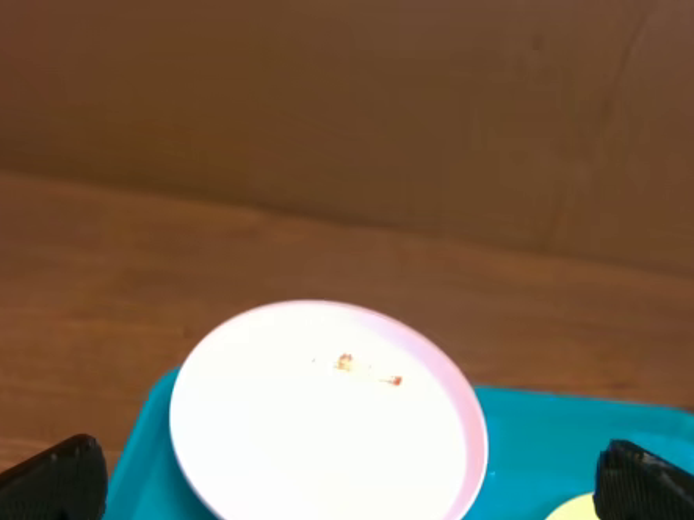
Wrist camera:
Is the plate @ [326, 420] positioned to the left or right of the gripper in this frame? left
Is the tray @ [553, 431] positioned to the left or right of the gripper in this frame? right
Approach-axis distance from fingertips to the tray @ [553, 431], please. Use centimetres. roughly 20.6 cm
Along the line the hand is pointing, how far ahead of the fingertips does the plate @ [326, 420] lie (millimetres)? roughly 177 mm
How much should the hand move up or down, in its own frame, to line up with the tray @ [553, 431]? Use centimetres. down: 18.0 cm
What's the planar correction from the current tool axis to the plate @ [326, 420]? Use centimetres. left: 1.5 cm and down: 14.4 cm
